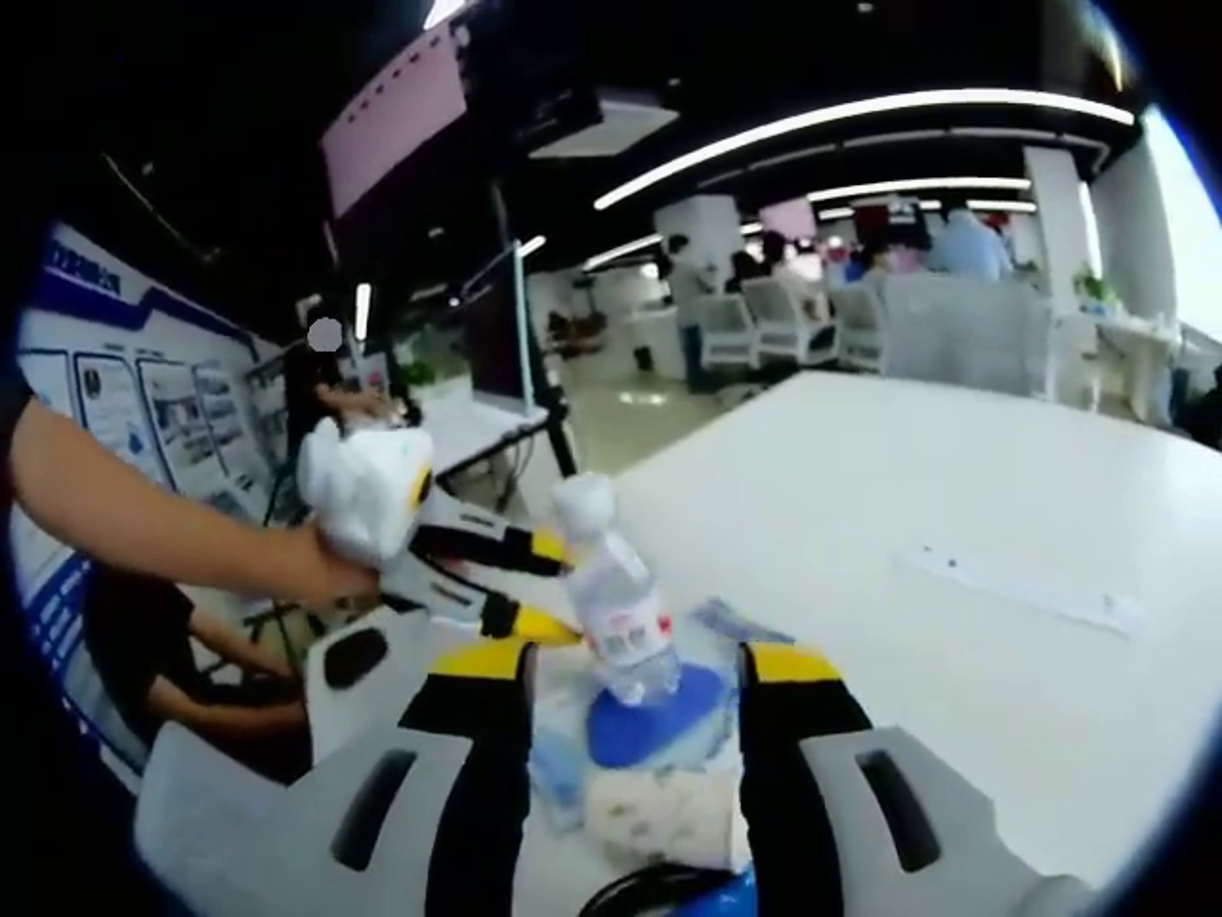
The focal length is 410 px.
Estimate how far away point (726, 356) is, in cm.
276.8
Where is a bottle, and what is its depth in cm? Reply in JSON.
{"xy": [613, 587], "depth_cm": 21.0}
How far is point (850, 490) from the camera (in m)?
0.46
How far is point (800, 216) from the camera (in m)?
2.55
